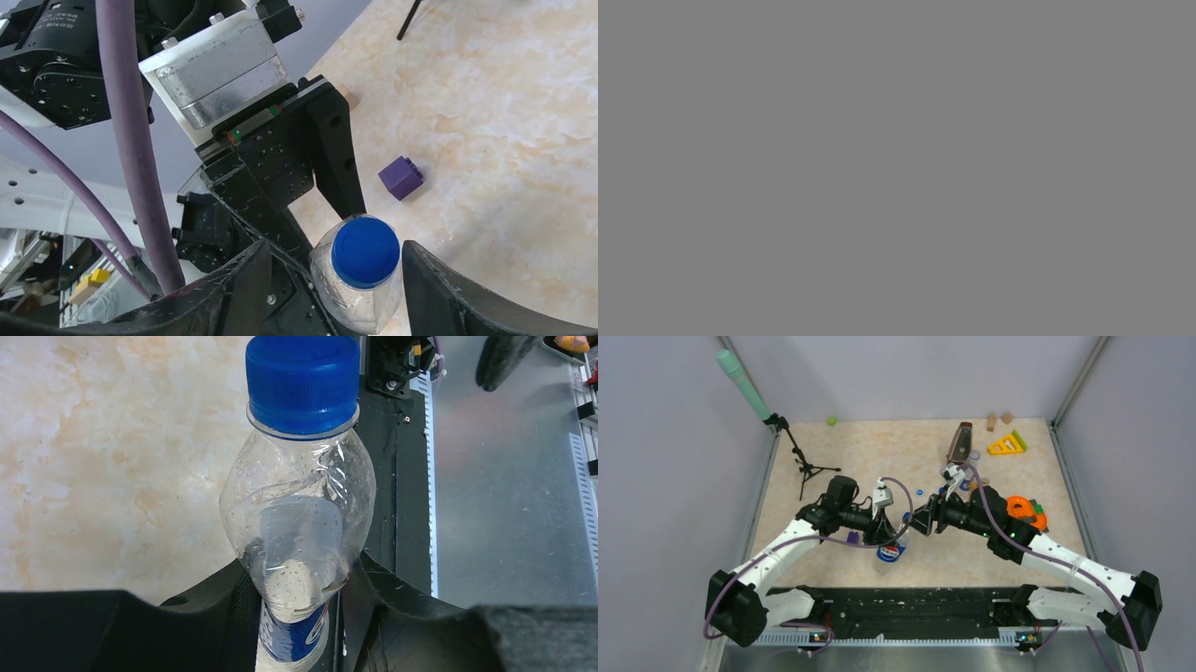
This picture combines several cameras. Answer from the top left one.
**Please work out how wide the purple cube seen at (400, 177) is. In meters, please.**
0.045

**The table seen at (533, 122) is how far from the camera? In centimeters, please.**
39.6

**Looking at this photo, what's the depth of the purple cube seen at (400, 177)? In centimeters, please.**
42.7

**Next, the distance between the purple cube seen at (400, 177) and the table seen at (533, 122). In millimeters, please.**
158

